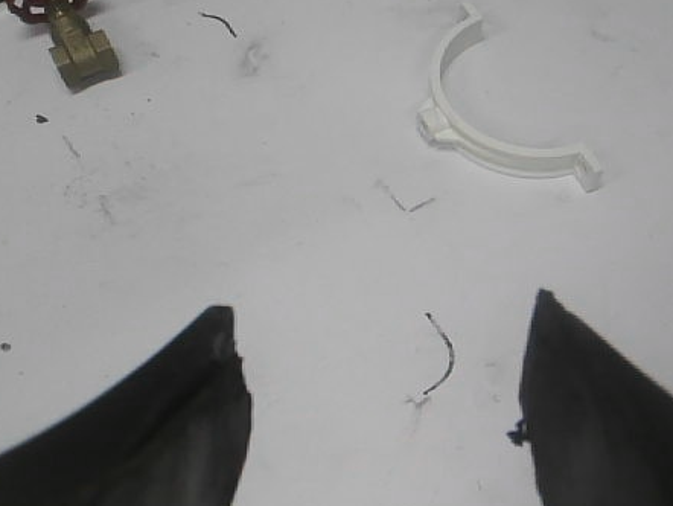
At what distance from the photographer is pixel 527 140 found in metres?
0.428

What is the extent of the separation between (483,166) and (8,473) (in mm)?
369

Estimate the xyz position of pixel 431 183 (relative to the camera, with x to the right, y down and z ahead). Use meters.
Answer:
(0.054, -0.039, 0.416)

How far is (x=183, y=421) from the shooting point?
94 mm

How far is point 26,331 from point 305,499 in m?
0.161

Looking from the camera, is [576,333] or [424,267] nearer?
[576,333]

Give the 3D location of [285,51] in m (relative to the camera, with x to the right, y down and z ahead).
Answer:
(-0.033, -0.129, 0.473)

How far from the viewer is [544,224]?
1.311ft

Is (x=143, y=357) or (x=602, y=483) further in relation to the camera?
(x=143, y=357)

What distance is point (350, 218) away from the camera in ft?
1.336

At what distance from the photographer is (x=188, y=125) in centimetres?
44.5

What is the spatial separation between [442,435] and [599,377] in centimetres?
26.1

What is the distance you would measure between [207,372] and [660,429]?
0.186 ft

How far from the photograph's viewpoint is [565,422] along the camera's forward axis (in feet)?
0.341

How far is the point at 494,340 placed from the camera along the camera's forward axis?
368mm

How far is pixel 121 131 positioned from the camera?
44.4 centimetres

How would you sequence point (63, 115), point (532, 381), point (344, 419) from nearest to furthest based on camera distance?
1. point (532, 381)
2. point (344, 419)
3. point (63, 115)

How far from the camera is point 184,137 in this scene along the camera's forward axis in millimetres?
441

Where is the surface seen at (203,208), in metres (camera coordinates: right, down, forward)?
(-0.073, -0.025, 0.415)

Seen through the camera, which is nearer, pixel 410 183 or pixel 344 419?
pixel 344 419

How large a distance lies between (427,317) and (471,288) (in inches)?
1.12

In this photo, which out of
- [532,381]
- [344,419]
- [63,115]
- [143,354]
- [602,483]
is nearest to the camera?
[602,483]

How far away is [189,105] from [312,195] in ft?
0.332
